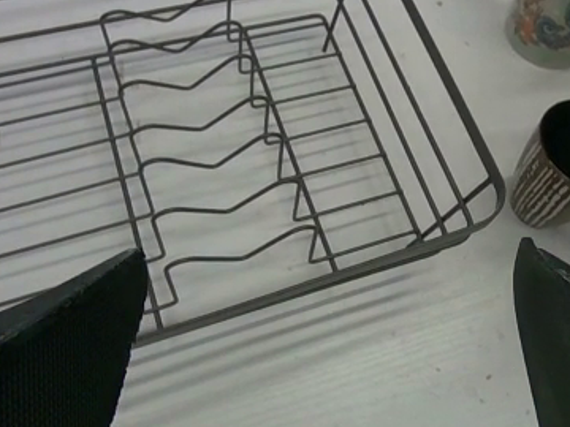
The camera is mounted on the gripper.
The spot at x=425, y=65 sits 19.1in from the camera.
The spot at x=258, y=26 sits 19.4in from the camera.
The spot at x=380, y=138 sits 17.9in from the camera.
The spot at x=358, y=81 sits 18.7in from the camera.
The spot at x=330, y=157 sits 17.6in from the camera.
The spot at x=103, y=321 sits 5.1in from the camera.
